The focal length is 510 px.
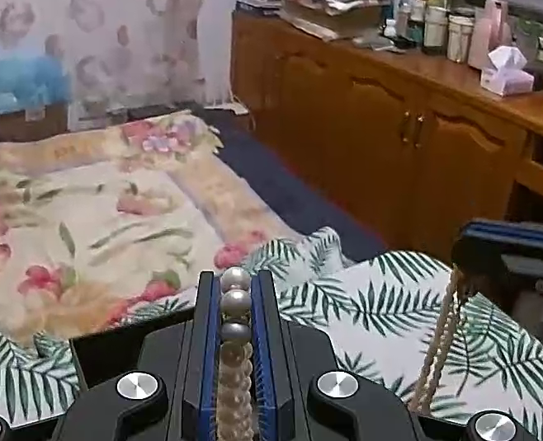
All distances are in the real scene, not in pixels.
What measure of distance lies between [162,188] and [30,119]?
2.808 ft

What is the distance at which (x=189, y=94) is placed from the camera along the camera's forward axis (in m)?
2.274

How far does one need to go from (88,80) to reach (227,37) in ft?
2.275

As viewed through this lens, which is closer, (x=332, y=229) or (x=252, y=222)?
(x=332, y=229)

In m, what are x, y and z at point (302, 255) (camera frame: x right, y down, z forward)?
(0.052, 0.060, 0.857)

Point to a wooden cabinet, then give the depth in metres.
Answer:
(402,127), 1.585 metres

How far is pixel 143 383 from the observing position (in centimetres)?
8.1

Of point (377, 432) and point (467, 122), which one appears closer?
point (377, 432)

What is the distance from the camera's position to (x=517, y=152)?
1.253 meters

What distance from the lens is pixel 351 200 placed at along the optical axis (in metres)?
1.904

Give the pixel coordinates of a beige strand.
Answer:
(439, 341)

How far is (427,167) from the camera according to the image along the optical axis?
1.539m

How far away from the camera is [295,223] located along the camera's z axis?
45.54 inches

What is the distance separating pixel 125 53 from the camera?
2.031m

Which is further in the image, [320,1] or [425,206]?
[320,1]

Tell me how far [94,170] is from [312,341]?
1281mm

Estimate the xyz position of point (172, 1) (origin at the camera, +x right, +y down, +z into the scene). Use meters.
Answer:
(-0.425, -0.942, 2.017)

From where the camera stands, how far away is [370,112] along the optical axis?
1688mm

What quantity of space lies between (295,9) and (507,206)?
3.742ft
